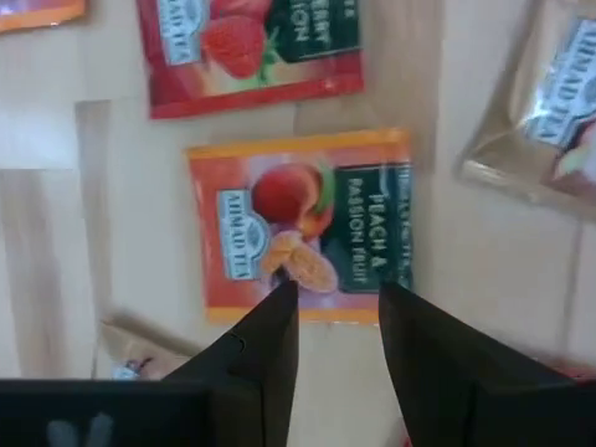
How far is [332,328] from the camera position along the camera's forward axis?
143 millimetres

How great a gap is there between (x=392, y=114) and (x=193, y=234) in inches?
3.26

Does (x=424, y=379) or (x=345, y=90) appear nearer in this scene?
(x=424, y=379)

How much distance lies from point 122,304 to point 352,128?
115 millimetres

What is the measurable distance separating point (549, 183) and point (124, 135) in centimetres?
14.4

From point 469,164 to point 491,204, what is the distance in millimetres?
14

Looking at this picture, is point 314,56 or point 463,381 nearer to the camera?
point 463,381

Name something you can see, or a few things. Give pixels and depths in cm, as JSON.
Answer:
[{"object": "red strawberry sachet", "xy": [253, 52], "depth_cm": 13.2}, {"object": "orange peach sachet", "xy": [302, 224], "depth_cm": 13.7}]

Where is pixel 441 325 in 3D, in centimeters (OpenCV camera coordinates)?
(2.8, 2.0, 7.8)

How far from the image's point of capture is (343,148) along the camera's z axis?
130 millimetres

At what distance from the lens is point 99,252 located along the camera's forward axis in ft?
0.535

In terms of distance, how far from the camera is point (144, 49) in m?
0.141

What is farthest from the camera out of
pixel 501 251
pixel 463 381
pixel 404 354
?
pixel 501 251

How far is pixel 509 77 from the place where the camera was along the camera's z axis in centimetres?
11.6

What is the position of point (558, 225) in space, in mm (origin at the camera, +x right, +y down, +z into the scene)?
(78, 1, 120)

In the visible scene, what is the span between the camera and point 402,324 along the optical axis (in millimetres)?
86

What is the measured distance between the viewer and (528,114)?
114 mm

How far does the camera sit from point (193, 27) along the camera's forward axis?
0.135 meters
